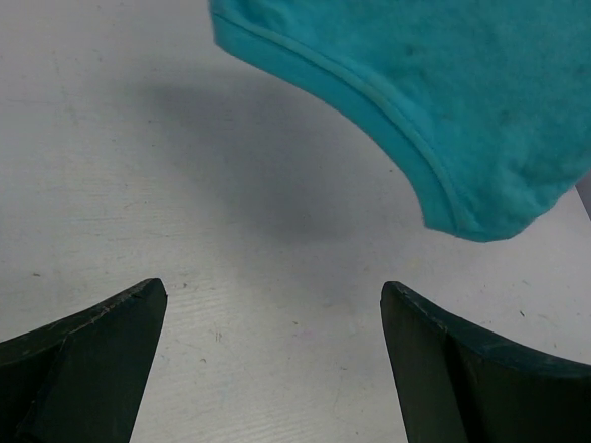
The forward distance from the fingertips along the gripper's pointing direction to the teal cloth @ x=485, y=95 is 0.122 m.
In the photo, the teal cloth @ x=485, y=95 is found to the right of the gripper.
